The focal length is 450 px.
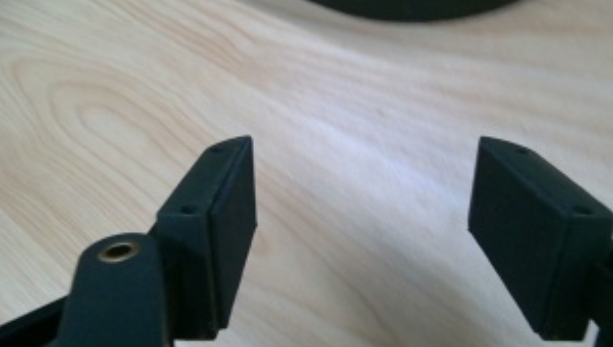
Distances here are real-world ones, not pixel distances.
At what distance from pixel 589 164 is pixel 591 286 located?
7.6 centimetres

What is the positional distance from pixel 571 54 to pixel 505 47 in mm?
22

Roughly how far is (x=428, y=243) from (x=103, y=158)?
12.1 cm

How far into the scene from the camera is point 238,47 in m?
0.182

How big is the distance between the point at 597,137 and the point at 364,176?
0.244 feet

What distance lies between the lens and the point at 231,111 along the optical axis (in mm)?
167

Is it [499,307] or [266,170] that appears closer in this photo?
[499,307]

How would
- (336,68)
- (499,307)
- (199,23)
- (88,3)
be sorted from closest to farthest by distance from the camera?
1. (499,307)
2. (336,68)
3. (199,23)
4. (88,3)

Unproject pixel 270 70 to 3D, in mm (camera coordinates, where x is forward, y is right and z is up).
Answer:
(173, -14, 40)

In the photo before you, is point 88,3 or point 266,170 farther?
point 88,3

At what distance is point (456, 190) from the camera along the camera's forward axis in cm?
13.6

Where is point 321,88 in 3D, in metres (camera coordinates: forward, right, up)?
(0.164, 0.006, 0.032)

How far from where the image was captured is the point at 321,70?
0.552 ft

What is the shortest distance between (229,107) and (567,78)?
120mm

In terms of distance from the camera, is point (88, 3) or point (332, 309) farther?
point (88, 3)

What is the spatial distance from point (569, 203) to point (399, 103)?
90 millimetres

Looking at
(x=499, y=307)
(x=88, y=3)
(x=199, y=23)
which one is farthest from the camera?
(x=88, y=3)

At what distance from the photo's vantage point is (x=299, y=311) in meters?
0.129

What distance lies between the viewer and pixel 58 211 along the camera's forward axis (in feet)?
0.531

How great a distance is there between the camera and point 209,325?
0.078 metres

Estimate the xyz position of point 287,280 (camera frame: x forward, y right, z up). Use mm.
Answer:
(134, -5, -32)

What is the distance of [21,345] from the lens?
0.067 meters

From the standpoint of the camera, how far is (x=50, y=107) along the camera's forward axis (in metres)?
0.187
